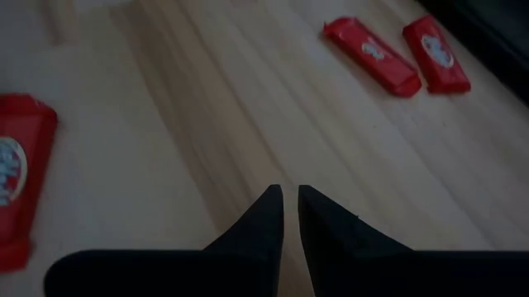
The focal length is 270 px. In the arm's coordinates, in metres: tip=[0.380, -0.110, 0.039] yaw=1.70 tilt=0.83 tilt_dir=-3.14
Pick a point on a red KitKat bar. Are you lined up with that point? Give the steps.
Red KitKat bar: at (445, 77)
Spot straight below the gripper: (274, 221)
Error right in the picture ≈ 0.138 m
Error up in the picture ≈ 0.117 m
Picture right, in the arm's axes = (cos(yaw), sin(yaw)) = (cos(1.70), sin(1.70)) = (-0.129, 0.992)
Picture up, in the arm's axes = (-sin(yaw), cos(yaw)) = (-0.992, -0.129)
Move = error right × picture right + error up × picture up = 0.138 × (-0.129, 0.992) + 0.117 × (-0.992, -0.129) = (-0.134, 0.122) m
Goal = tip + move = (0.380, -0.110) + (-0.134, 0.122) = (0.246, 0.012) m
Length of the move = √((-0.134)² + 0.122²) = 0.181 m
Lined up (within 0.02 m)? 0.181 ≥ 0.02, so no
